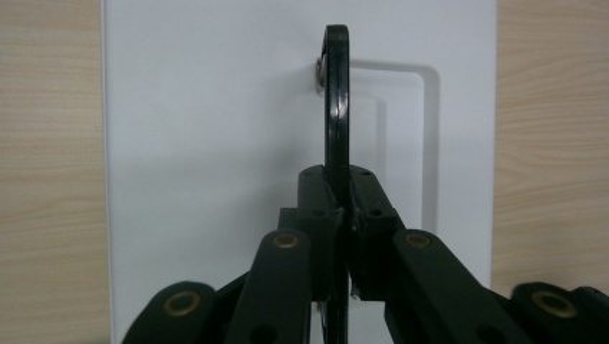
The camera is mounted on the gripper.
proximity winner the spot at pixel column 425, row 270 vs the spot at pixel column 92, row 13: spot at pixel column 425, row 270
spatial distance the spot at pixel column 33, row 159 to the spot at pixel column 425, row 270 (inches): 11.8
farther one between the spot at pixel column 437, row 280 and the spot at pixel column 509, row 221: spot at pixel column 509, row 221
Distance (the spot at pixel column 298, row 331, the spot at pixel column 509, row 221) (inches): 14.5
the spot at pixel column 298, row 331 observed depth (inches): 1.9
